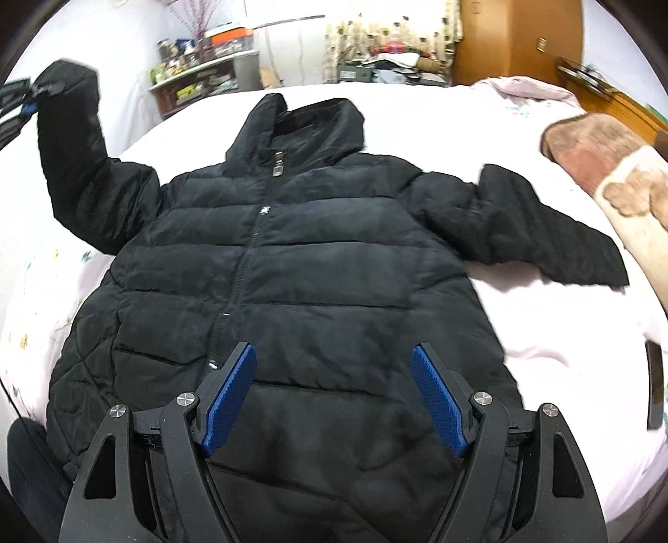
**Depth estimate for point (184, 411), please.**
About 64 mm

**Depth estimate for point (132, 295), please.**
About 229 mm

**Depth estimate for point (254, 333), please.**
About 204 mm

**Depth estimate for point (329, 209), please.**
About 294 mm

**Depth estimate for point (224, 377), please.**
About 85 mm

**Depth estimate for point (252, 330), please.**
About 205 mm

